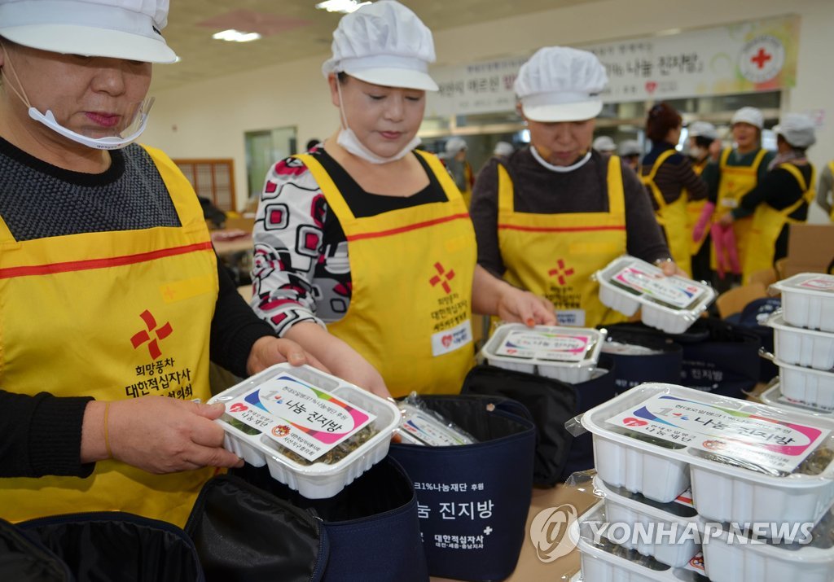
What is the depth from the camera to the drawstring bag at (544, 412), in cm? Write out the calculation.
Edges: (473, 367), (562, 481)
True size parallel to the image plane ≈ 29.8 cm
Size in pixels = √((562 − 473)² + (481 − 367)²) = 145 px
Focal length ≈ 630 px
Depth = focal length × true size ÷ size in pixels = 630 × 29.8 ÷ 145 = 129.5 cm
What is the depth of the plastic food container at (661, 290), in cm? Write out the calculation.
Edges: (594, 273), (702, 315)
True size parallel to the image plane ≈ 31.6 cm
Size in pixels = √((702 − 594)² + (315 − 273)²) = 116 px
Depth = focal length × true size ÷ size in pixels = 630 × 31.6 ÷ 116 = 171.6 cm
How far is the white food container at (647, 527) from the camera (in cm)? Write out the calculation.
Edges: (594, 476), (699, 551)
True size parallel to the image plane ≈ 15.5 cm
Size in pixels = √((699 − 594)² + (551 − 476)²) = 129 px
Depth = focal length × true size ÷ size in pixels = 630 × 15.5 ÷ 129 = 75.7 cm
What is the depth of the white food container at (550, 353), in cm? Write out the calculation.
Edges: (481, 348), (599, 356)
True size parallel to the image plane ≈ 27.7 cm
Size in pixels = √((599 − 481)² + (356 − 348)²) = 118 px
Depth = focal length × true size ÷ size in pixels = 630 × 27.7 ÷ 118 = 147.9 cm
